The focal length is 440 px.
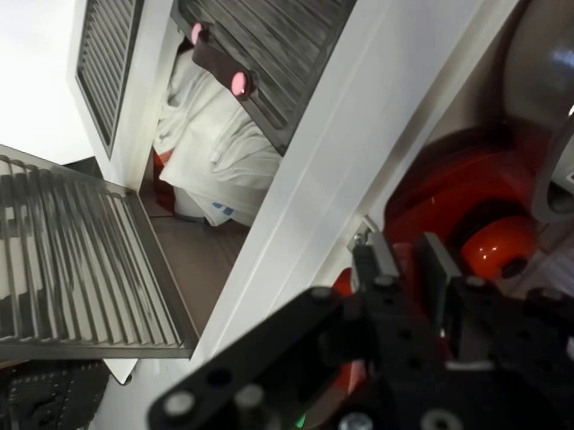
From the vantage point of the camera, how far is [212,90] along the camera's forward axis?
0.431m

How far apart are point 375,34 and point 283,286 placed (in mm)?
139

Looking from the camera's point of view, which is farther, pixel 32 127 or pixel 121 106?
pixel 32 127

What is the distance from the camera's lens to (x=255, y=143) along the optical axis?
0.429 metres

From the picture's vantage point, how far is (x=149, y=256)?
0.424 metres

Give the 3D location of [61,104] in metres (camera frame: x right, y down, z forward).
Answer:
(-0.359, -0.177, 0.738)

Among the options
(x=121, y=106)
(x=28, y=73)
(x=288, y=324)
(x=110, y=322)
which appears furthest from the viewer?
(x=28, y=73)

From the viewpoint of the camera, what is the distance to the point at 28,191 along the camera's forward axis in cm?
38.4

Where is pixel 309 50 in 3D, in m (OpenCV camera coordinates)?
(0.012, -0.089, 0.237)

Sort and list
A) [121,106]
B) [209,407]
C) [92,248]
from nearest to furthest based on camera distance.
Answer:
[209,407]
[92,248]
[121,106]

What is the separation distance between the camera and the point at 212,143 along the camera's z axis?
1.459 feet

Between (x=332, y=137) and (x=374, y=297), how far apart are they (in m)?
0.112

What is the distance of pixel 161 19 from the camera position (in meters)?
0.391

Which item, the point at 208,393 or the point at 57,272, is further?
the point at 57,272

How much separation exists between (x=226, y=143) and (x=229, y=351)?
1.170 feet

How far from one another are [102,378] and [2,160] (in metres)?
1.244

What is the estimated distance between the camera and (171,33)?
0.389 m

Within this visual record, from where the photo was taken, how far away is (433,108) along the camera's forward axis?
0.175 metres

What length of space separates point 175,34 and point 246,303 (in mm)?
249

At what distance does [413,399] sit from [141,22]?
438mm

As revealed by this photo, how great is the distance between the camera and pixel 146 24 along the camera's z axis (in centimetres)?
41.7

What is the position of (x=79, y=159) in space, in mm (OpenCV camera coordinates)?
(-369, -99, 818)

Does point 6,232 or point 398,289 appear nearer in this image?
point 398,289
